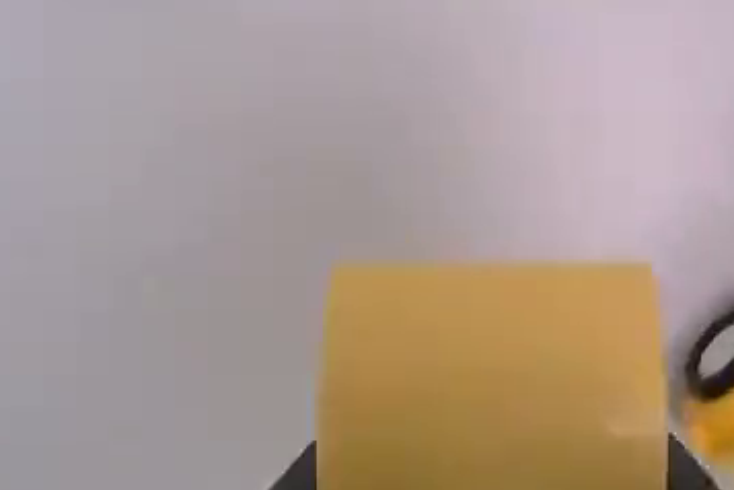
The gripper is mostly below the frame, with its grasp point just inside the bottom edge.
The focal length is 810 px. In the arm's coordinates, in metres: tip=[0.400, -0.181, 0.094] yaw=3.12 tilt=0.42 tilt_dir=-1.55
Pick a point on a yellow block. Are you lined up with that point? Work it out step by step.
Yellow block: pixel (492, 394)
Going straight down, the gripper lands at: (492, 476)
Offset right in the image ≈ 0.000 m
Offset up in the image ≈ 0.016 m
Image right, in the arm's axes = (cos(yaw), sin(yaw)) = (cos(3.12), sin(3.12)) = (-1.000, 0.022)
Image up, in the arm's axes = (-sin(yaw), cos(yaw)) = (-0.022, -1.000)
Move = offset right * image right + offset up * image up = 0.000 * (-1.000, 0.022) + 0.016 * (-0.022, -1.000) = (0.000, -0.016) m
New position = tip + move = (0.400, -0.181) + (0.000, -0.016) = (0.400, -0.197) m
Distance to move = sqrt(0.000^2 + (-0.016)^2) = 0.016 m
Lined up (within 0.02 m)? 0.016 < 0.02, so yes
